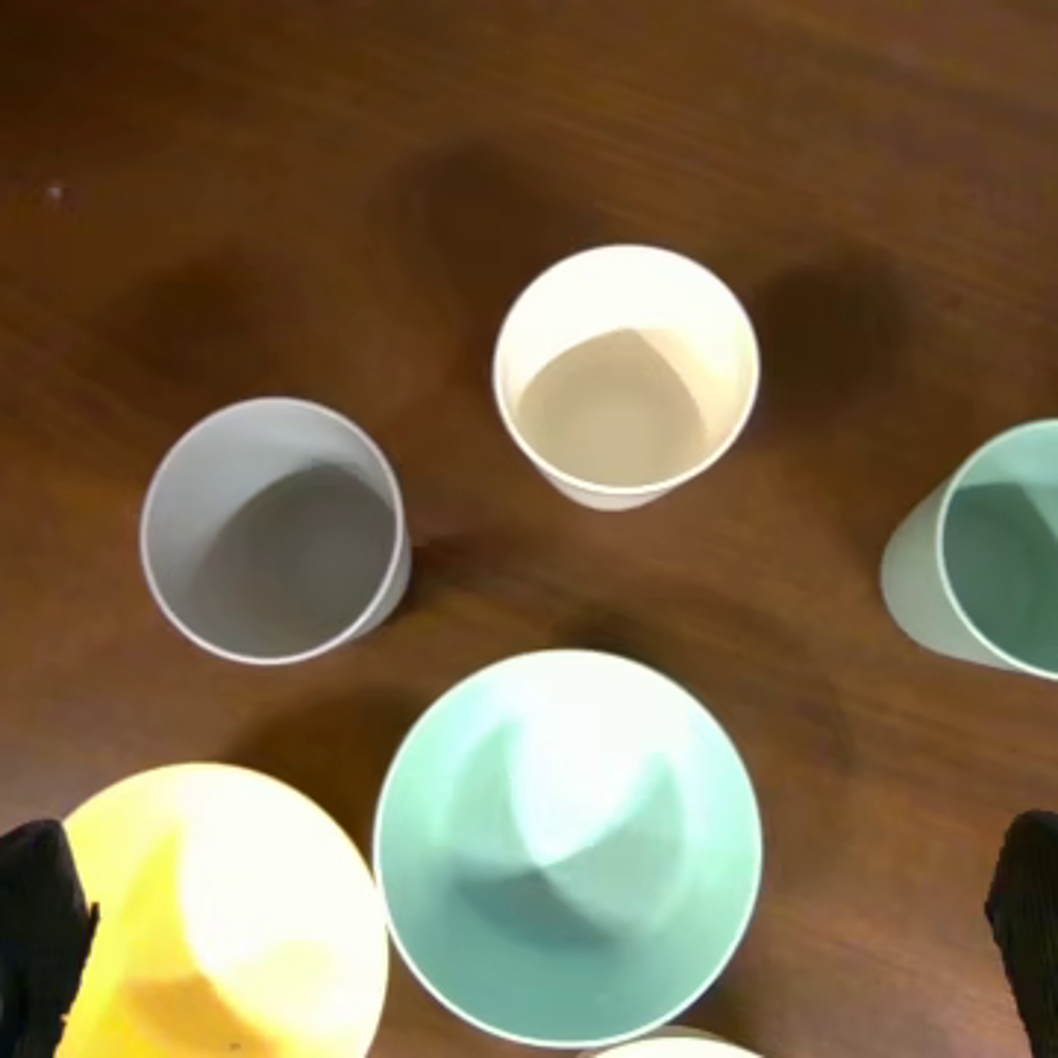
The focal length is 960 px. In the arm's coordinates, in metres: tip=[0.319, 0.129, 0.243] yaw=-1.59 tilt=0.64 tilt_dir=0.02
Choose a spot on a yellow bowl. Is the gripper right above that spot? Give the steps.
Yellow bowl: pixel (236, 968)
Going straight down, the gripper lands at: (561, 755)
Offset right in the picture ~ -0.114 m
Offset up in the picture ~ -0.075 m
Picture right, in the arm's axes = (cos(yaw), sin(yaw)) = (cos(-1.59), sin(-1.59)) = (-0.019, -1.000)
Picture up, in the arm's axes = (-sin(yaw), cos(yaw)) = (1.000, -0.019)
Move = offset right * picture right + offset up * picture up = -0.114 * (-0.019, -1.000) + (-0.075) * (1.000, -0.019) = (-0.073, 0.115) m
New position = tip + move = (0.319, 0.129) + (-0.073, 0.115) = (0.246, 0.244) m
Distance to move = sqrt((-0.073)**2 + 0.115**2) = 0.136 m
Lined up (within 0.02 m)? 0.136 >= 0.02, so no
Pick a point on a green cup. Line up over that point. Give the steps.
Green cup: pixel (1047, 571)
Going straight down, the gripper lands at: (561, 755)
Offset right in the picture ~ 0.175 m
Offset up in the picture ~ 0.067 m
Picture right, in the arm's axes = (cos(yaw), sin(yaw)) = (cos(-1.59), sin(-1.59)) = (-0.019, -1.000)
Picture up, in the arm's axes = (-sin(yaw), cos(yaw)) = (1.000, -0.019)
Move = offset right * picture right + offset up * picture up = 0.175 * (-0.019, -1.000) + 0.067 * (1.000, -0.019) = (0.064, -0.176) m
New position = tip + move = (0.319, 0.129) + (0.064, -0.176) = (0.383, -0.047) m
Distance to move = sqrt(0.064**2 + (-0.176)**2) = 0.187 m
Already lined up (within 0.02 m)? 0.187 >= 0.02, so no
